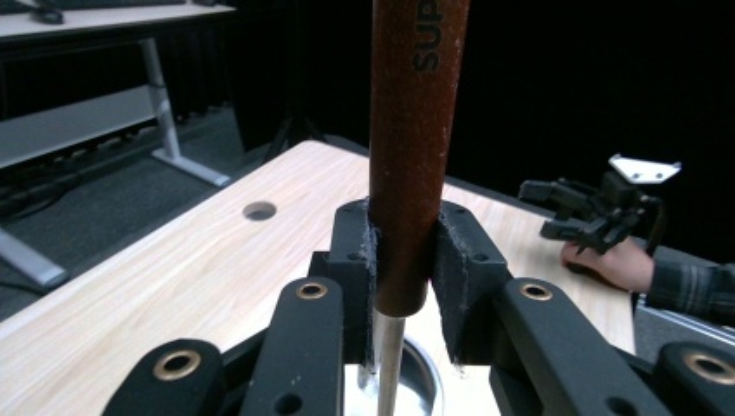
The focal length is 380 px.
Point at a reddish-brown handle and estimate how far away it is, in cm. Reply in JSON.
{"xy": [420, 26], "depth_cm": 7.1}
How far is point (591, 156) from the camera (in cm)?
138.5
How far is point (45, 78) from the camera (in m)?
1.48
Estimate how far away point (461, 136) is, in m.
1.56
